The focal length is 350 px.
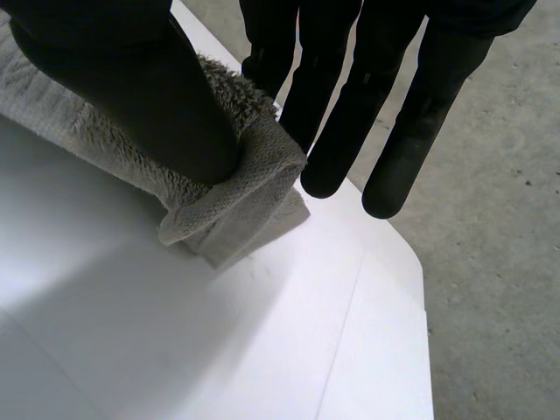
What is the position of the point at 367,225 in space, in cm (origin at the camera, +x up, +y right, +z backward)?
(-2.8, 14.2, -53.8)

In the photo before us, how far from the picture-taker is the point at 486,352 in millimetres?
653

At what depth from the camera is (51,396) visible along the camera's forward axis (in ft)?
0.472

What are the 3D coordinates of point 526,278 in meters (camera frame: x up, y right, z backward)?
(-0.123, 0.428, -0.585)

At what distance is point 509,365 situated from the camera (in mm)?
646

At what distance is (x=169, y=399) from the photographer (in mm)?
174

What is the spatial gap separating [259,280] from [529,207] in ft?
1.649

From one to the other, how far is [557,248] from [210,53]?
2.118 feet

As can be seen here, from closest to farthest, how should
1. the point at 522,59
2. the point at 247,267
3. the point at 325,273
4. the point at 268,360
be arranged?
the point at 268,360 < the point at 247,267 < the point at 325,273 < the point at 522,59

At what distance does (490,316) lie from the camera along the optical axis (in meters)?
0.628

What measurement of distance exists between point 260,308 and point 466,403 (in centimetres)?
68.6

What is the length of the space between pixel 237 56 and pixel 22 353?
593 mm

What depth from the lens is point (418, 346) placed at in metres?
0.392

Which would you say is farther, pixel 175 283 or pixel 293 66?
pixel 293 66

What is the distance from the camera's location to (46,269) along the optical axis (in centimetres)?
17.4

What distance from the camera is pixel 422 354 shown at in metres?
0.387

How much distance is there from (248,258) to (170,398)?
0.128 metres

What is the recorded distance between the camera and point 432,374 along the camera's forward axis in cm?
71.1

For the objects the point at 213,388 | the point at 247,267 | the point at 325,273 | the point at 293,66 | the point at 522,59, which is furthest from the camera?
the point at 293,66

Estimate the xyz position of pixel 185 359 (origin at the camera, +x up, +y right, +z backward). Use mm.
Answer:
(-86, -52, -194)

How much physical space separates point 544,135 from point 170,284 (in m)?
0.573

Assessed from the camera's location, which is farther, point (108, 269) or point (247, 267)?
point (247, 267)

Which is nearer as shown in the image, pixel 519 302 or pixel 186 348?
pixel 186 348
